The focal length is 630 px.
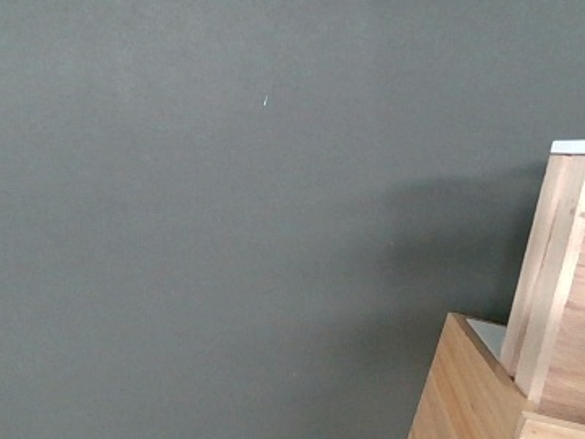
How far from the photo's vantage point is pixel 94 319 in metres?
0.589

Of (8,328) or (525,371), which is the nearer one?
(525,371)

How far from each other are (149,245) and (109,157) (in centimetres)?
8.6

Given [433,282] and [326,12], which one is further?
[433,282]

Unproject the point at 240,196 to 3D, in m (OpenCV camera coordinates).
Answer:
(-0.047, -0.020, 0.566)

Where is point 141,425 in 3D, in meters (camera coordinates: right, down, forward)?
(-0.149, 0.204, 0.608)

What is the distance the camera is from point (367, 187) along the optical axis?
1.846 ft

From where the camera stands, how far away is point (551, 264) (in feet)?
1.347

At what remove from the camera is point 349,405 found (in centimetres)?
60.1

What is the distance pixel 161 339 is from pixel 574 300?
0.361 meters

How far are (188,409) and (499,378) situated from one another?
0.308 m

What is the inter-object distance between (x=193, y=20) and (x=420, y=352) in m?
0.362

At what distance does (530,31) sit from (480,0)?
0.050 meters

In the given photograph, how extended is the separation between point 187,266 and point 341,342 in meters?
0.161

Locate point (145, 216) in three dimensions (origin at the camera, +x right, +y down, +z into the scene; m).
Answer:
(-0.134, -0.002, 0.571)

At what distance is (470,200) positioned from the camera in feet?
1.849

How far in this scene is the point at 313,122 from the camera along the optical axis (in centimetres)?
55.4

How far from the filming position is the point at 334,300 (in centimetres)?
58.2

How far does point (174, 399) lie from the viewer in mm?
602

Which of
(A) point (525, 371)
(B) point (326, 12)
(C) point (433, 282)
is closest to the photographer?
(A) point (525, 371)

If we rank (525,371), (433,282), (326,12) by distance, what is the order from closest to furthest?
1. (525,371)
2. (326,12)
3. (433,282)

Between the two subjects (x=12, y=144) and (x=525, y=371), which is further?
(x=12, y=144)

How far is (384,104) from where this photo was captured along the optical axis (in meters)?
0.550
